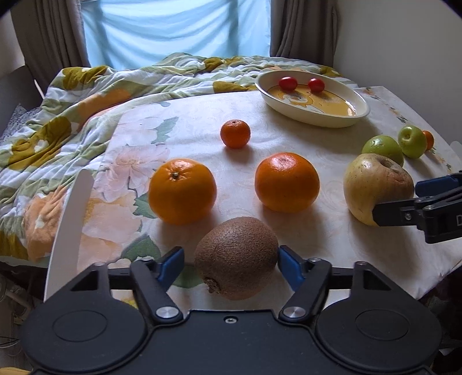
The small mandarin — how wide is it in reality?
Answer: Around 36mm.
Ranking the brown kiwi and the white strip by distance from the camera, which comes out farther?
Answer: The white strip.
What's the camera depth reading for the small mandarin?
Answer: Around 236mm.
